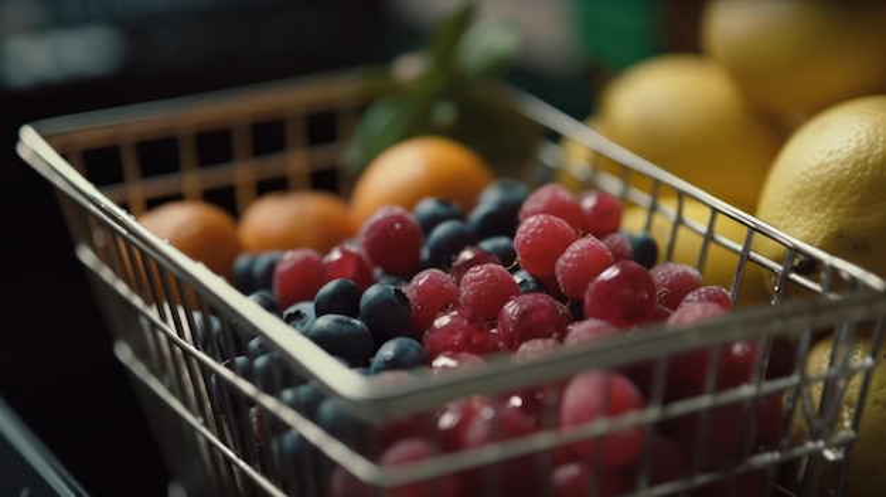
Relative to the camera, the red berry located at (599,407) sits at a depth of 0.34 meters.
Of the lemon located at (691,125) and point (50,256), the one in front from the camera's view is the lemon located at (691,125).
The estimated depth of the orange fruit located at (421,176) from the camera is 0.48 meters.
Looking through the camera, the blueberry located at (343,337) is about 0.37 meters away.
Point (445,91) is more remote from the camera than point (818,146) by 0.12 meters.
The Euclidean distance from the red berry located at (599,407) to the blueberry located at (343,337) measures 0.07 meters.
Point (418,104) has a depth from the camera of 0.53 meters.
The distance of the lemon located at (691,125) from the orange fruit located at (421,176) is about 0.09 meters.
